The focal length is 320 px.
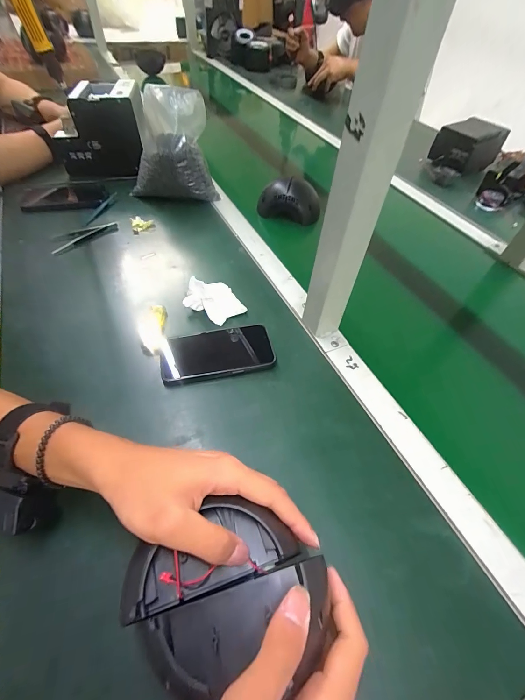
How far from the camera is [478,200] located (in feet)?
2.452

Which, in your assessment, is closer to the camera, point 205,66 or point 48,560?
point 48,560

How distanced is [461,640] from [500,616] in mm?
42

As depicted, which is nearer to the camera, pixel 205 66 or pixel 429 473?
pixel 429 473

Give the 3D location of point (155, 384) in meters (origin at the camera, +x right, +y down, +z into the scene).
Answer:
(-0.133, 0.043, 0.394)

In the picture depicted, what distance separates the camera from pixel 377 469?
34.2 cm

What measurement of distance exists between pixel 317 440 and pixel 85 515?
24.9 cm

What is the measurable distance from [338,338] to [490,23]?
1426 millimetres

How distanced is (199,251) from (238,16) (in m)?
1.533

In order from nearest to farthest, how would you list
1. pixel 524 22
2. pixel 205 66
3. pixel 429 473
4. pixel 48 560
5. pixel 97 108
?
1. pixel 48 560
2. pixel 429 473
3. pixel 97 108
4. pixel 524 22
5. pixel 205 66

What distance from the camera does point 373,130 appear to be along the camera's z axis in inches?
10.38

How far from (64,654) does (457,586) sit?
13.23 inches

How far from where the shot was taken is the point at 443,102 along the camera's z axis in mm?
1375

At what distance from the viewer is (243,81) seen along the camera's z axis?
4.587 ft

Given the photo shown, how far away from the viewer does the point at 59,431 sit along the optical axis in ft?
0.830

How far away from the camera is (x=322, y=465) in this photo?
35.1 centimetres

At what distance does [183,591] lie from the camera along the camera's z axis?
0.213 metres

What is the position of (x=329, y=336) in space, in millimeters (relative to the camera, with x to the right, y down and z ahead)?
(96, -18, 460)

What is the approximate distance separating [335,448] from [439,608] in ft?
0.525

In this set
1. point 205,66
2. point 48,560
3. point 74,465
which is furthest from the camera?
point 205,66

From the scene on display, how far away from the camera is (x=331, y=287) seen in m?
0.405

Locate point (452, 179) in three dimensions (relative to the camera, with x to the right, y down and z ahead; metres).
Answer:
(0.460, -0.412, 0.786)
